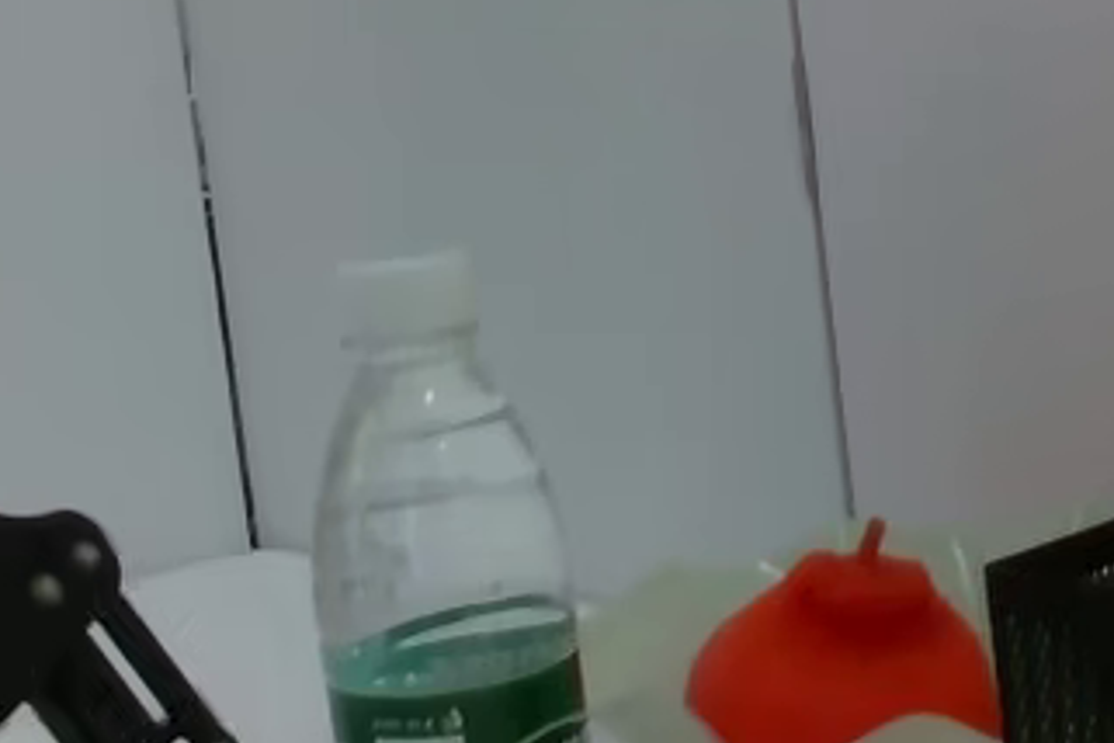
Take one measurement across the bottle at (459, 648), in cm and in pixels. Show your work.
True size ~ 5.8 cm
Edges: (326, 666), (577, 634)
Size in pixels = sqrt((577 - 326)**2 + (666 - 634)**2) = 253 px
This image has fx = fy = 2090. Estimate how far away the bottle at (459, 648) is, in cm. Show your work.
Distance from the camera = focal length * true size / size in pixels = 2090 * 5.8 / 253 = 47.9 cm
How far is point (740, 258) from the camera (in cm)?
75.9
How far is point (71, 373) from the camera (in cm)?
98.0
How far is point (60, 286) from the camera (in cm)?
97.9
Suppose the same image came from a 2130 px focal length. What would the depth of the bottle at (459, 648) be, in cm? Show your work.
Distance from the camera = focal length * true size / size in pixels = 2130 * 5.8 / 253 = 48.8 cm
